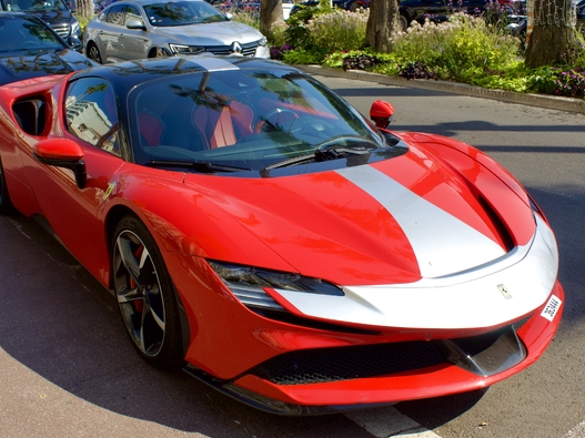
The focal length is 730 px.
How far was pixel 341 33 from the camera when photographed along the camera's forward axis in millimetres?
16222

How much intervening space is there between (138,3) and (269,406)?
1219cm

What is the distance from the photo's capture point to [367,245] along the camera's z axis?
2974mm

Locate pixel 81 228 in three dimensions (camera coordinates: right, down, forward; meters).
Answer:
(-1.17, 0.06, 4.01)

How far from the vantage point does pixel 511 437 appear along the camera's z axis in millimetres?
2902

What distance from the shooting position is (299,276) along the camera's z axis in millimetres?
2762

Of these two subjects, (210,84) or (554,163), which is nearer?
(210,84)

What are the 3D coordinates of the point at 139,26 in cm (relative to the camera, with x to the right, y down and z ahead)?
(-273, -345, 1296)

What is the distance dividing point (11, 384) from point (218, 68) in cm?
212

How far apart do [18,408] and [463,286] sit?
6.44 feet

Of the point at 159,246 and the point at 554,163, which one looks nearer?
the point at 159,246

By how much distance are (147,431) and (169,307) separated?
52 centimetres

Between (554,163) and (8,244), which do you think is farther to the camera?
(554,163)

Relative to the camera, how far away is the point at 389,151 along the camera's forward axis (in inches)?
158

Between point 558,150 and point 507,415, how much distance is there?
5371 mm

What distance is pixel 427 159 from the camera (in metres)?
4.00

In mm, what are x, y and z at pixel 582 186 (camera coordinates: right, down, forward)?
(2559, -284, 6497)

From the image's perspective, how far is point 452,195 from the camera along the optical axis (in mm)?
3519

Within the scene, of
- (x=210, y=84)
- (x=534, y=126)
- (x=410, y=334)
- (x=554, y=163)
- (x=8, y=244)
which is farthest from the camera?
(x=534, y=126)

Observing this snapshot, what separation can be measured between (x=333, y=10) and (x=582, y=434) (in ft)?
49.9

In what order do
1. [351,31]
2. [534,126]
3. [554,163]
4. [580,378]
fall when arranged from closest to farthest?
[580,378] → [554,163] → [534,126] → [351,31]

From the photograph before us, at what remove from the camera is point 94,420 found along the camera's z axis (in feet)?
9.98

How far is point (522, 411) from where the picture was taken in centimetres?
309
